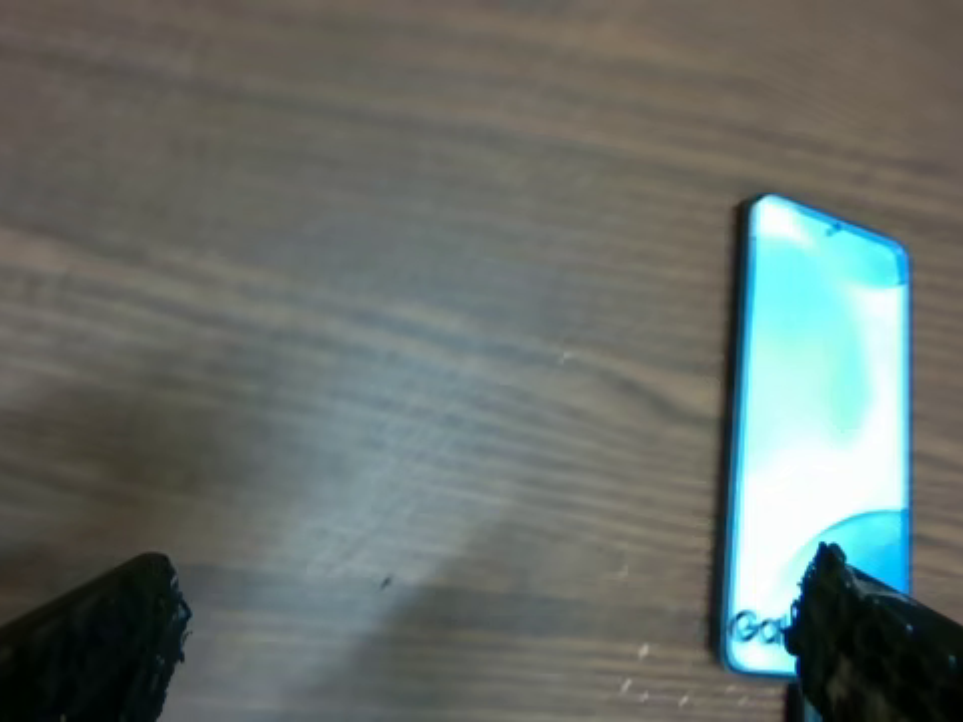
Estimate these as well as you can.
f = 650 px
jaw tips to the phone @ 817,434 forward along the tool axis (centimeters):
11.2
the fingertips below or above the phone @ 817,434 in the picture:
below
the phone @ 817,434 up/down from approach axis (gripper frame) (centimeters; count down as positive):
4.3
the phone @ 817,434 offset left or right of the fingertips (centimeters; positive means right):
10.5
